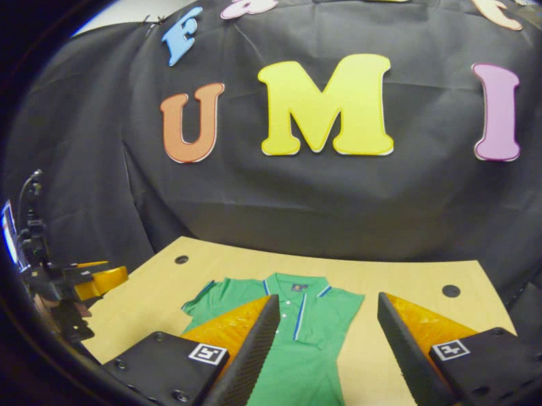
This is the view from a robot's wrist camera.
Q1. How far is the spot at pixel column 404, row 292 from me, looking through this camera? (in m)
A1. 0.428 meters.

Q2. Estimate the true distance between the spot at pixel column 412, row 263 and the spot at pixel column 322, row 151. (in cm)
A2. 45.3 centimeters.

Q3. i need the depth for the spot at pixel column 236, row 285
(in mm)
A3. 563 millimeters.

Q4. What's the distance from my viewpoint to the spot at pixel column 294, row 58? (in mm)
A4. 464 millimeters.

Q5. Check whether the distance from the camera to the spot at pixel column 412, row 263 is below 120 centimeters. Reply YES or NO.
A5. YES.

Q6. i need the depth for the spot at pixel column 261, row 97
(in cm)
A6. 54.4 centimeters.

